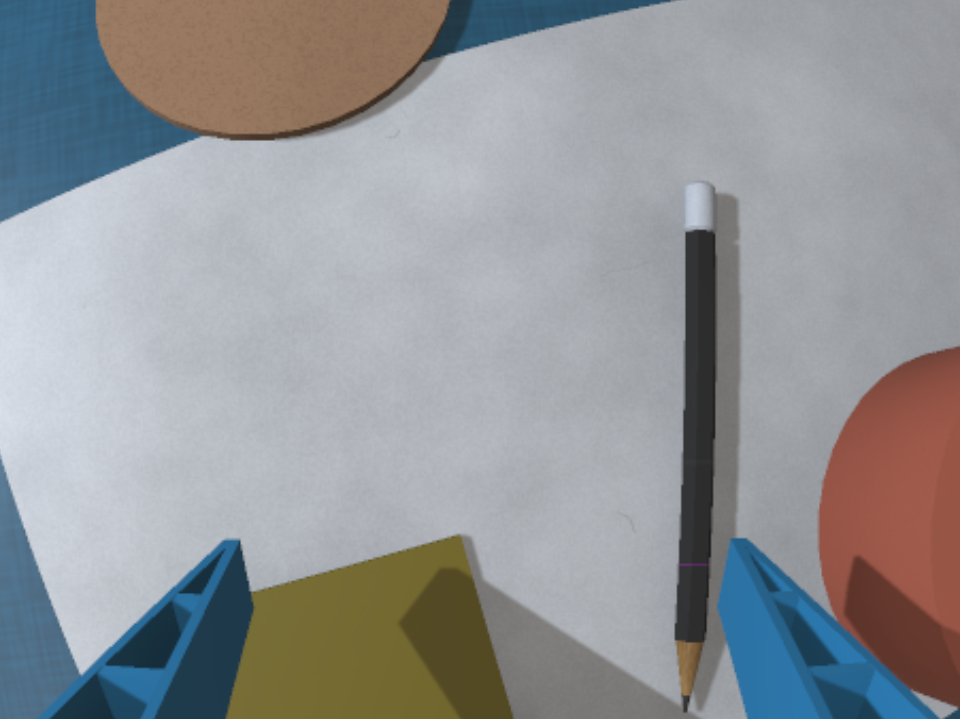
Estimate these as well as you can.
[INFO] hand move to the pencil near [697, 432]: 0.048 m right, 0.004 m up and 0.046 m forward.
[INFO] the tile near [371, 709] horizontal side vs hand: Left.
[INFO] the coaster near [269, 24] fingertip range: 0.141 m.
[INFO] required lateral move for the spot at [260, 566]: Left.
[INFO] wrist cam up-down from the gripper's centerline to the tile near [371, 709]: 0.047 m down.
